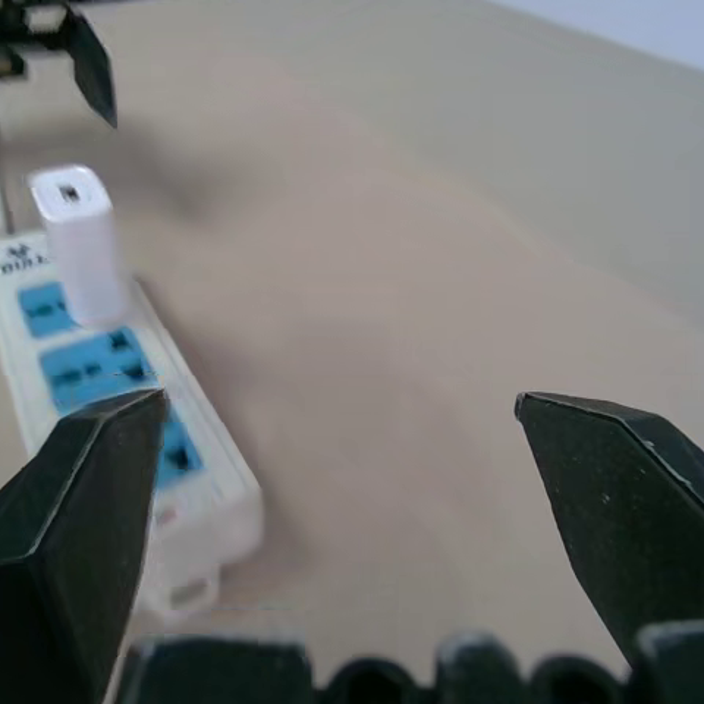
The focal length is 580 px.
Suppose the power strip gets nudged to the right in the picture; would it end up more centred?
yes
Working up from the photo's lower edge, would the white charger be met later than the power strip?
yes
